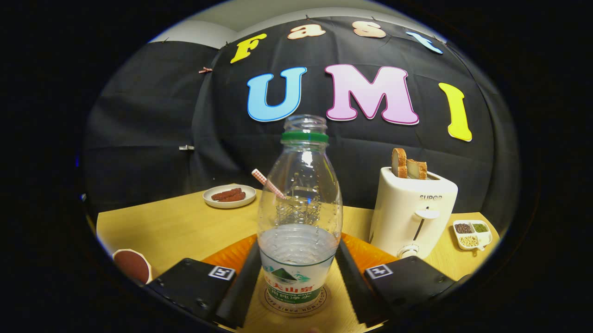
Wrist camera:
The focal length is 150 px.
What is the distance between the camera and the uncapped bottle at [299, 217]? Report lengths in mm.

around 92 millimetres

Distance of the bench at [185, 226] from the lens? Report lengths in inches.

around 10.4 inches

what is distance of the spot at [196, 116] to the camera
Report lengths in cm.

around 79.8 centimetres

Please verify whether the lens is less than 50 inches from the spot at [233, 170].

yep

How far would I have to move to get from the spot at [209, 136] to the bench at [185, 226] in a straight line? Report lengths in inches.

around 29.8 inches

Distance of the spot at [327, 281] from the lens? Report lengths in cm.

around 14.5 centimetres

